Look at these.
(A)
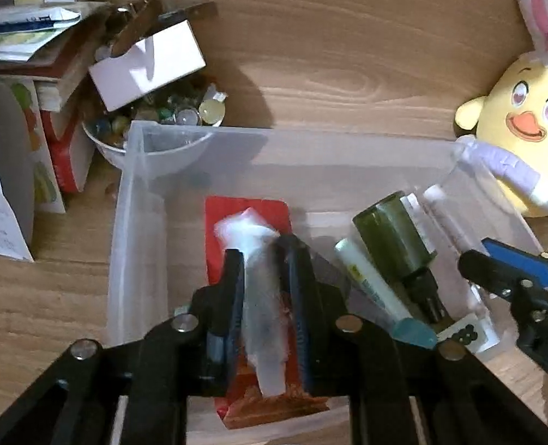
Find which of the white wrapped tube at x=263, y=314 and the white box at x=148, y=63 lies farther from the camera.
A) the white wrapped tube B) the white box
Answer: B)
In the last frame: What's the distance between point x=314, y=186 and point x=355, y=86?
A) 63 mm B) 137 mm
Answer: B)
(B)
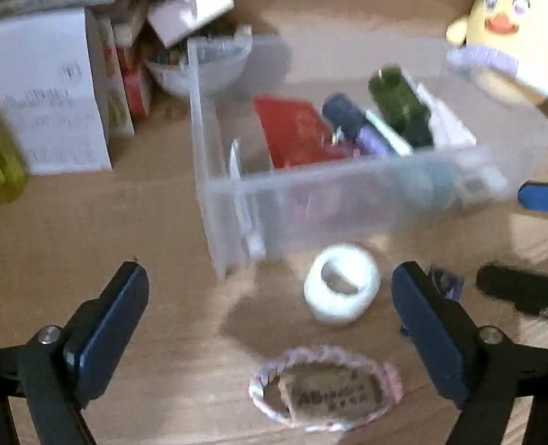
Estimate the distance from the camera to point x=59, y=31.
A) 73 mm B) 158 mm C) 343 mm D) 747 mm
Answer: B)
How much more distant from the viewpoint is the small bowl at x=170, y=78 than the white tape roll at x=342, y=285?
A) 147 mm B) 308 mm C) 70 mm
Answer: C)
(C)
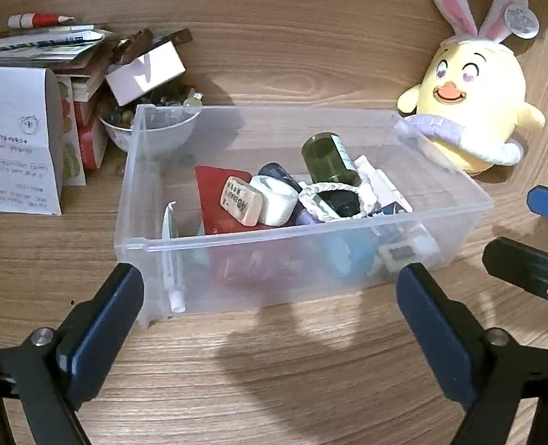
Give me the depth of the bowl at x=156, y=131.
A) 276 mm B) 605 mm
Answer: A)
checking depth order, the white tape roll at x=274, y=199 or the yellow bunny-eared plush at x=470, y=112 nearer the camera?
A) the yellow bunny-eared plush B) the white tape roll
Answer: B)
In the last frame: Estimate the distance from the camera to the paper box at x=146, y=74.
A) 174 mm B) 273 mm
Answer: B)
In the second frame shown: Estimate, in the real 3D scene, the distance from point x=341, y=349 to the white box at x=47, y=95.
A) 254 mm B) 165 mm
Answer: A)
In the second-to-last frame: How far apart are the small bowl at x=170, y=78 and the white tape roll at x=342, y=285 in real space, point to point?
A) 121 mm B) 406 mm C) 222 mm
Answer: C)
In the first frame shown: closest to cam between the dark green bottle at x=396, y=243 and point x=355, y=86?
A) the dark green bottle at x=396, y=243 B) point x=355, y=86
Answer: A)
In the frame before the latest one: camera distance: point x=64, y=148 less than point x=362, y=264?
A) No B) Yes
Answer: A)
